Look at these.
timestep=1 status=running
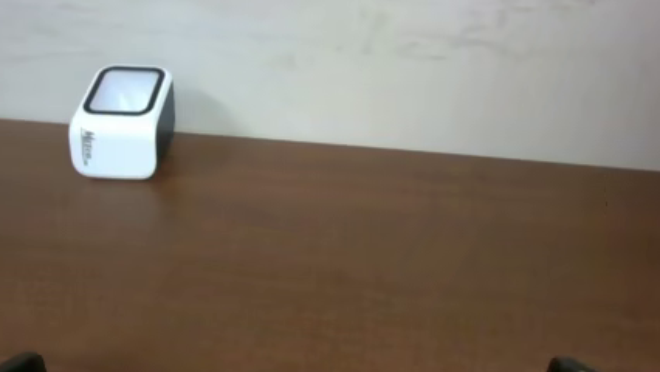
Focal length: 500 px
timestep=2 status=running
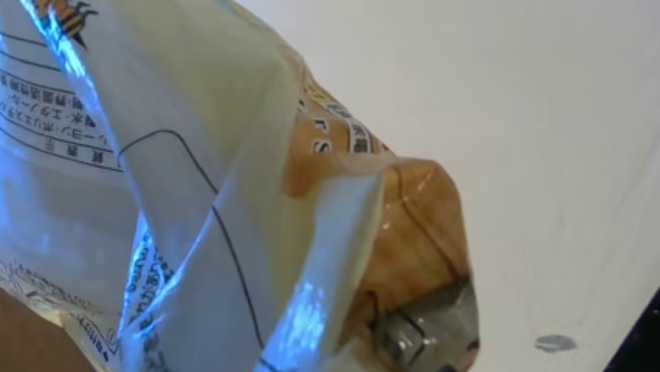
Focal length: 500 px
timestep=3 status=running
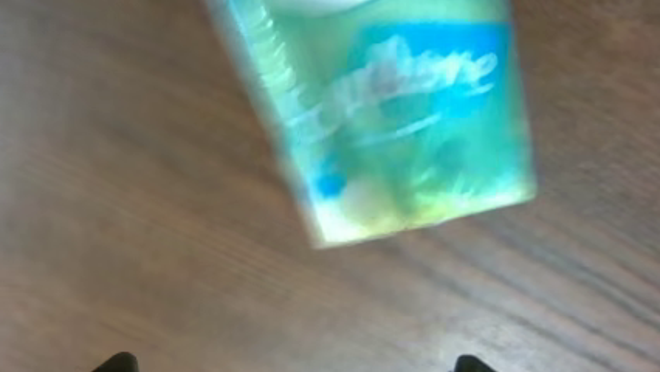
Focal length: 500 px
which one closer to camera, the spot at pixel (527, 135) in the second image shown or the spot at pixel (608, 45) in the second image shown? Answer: The spot at pixel (608, 45) in the second image shown, I think.
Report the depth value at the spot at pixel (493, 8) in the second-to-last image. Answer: 6.6 inches, roughly.
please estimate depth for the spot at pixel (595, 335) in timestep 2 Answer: Around 10.3 inches.
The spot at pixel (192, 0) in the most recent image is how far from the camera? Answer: It's roughly 5.0 inches from the lens.
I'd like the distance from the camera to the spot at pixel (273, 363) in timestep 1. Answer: It's 12.5 inches away.
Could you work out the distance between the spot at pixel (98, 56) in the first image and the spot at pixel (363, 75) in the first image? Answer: Roughly 12.7 inches in a straight line.
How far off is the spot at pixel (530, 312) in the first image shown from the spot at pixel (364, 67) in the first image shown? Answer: Roughly 12.8 inches in a straight line.
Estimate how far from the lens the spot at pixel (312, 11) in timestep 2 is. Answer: The spot at pixel (312, 11) in timestep 2 sits about 7.0 inches away.
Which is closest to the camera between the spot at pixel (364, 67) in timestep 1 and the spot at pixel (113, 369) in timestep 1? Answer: The spot at pixel (113, 369) in timestep 1, by the look of it.
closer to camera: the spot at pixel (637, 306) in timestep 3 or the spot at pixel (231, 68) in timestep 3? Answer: Closer: the spot at pixel (231, 68) in timestep 3
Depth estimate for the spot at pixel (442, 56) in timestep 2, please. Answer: The camera is 7.1 inches from the spot at pixel (442, 56) in timestep 2.
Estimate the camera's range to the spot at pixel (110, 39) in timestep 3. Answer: It's roughly 5.1 inches from the lens.
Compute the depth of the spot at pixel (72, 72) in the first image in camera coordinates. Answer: Depth: 24.0 inches.
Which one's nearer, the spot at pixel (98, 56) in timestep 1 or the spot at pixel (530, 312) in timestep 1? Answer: The spot at pixel (530, 312) in timestep 1 is in front.
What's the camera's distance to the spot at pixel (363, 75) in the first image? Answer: I'd estimate 23.2 inches.
